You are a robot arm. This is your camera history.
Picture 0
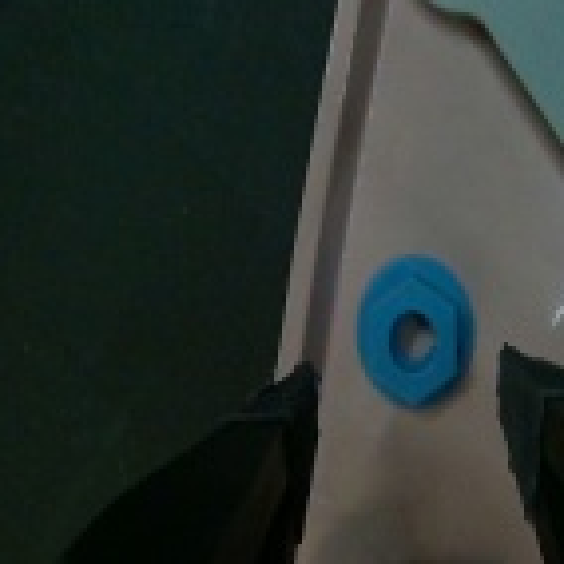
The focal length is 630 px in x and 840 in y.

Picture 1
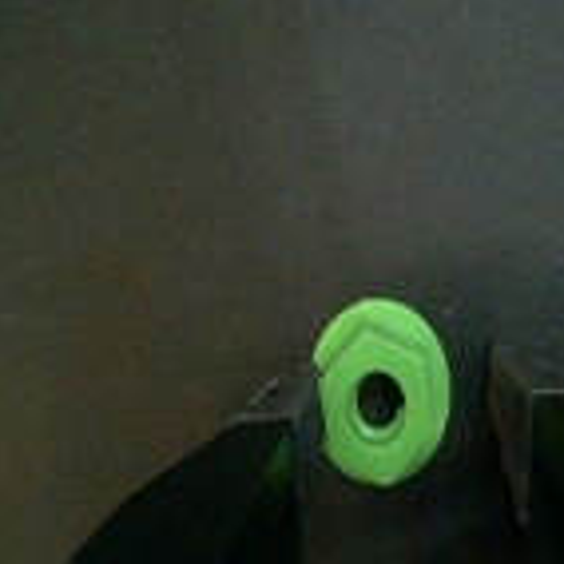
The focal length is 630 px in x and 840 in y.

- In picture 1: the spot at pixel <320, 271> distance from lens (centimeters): 13.8
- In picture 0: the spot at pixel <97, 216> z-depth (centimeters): 21.0
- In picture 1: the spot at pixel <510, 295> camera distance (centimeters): 13.1
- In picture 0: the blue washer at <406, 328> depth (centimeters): 18.3
